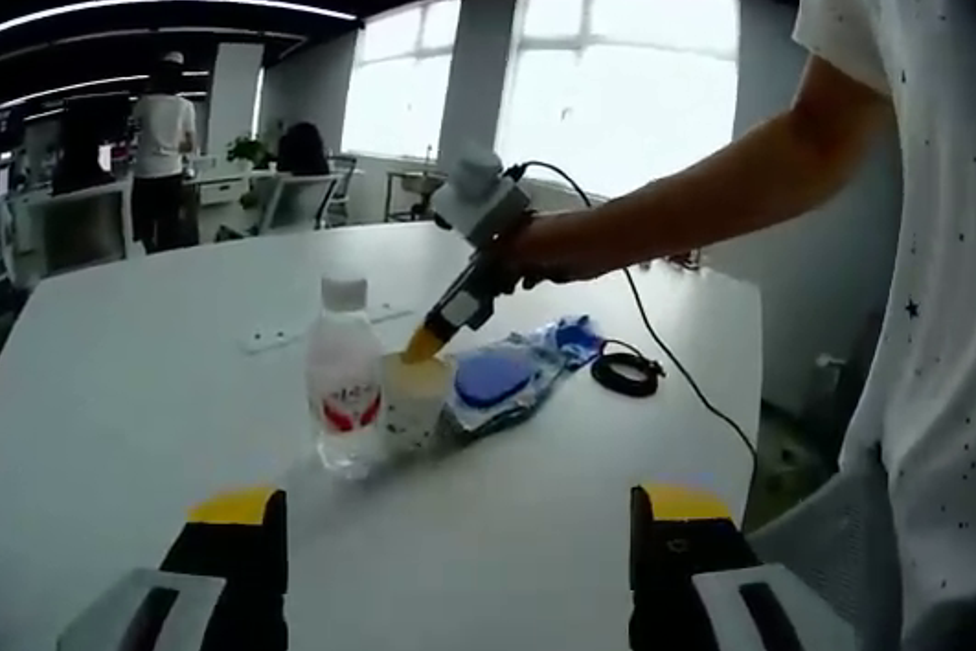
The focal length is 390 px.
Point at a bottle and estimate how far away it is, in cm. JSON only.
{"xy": [344, 376], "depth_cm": 26.1}
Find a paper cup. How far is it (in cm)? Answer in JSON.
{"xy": [418, 388], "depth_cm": 32.2}
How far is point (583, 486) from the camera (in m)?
0.336
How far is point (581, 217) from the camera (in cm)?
30.0
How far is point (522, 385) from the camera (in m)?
0.468
